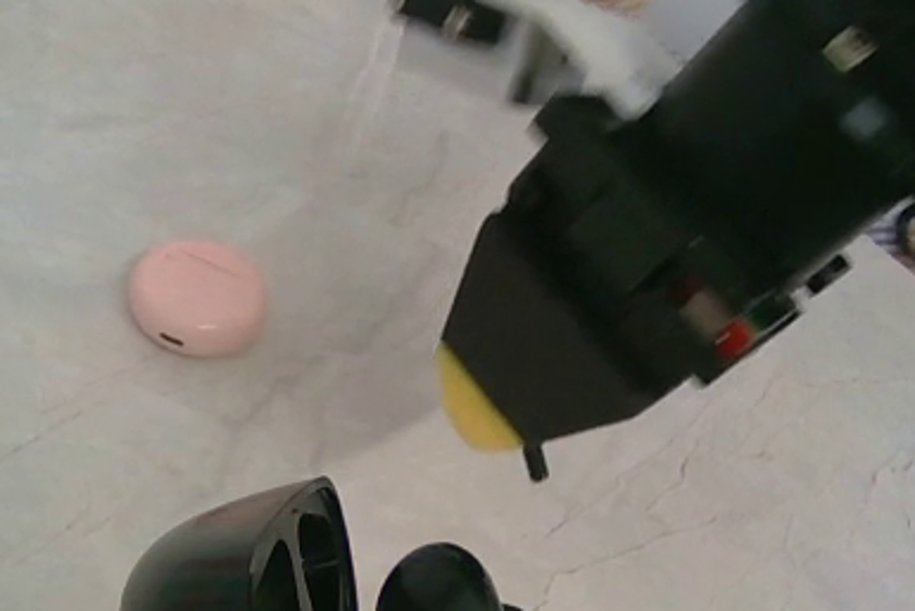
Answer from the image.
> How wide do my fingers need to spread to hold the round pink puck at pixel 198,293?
Around 0.048 metres across.
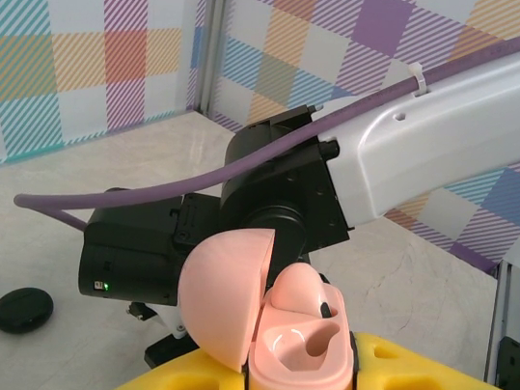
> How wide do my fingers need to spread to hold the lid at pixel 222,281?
Around 0.017 metres across.
